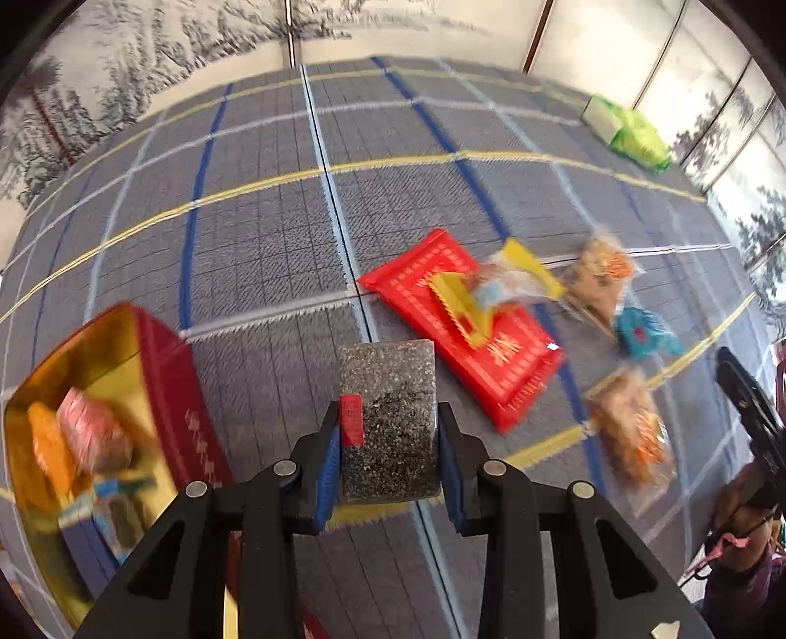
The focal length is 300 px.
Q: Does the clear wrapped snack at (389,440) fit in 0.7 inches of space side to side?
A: No
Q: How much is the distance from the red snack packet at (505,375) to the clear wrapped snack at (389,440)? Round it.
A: 3 inches
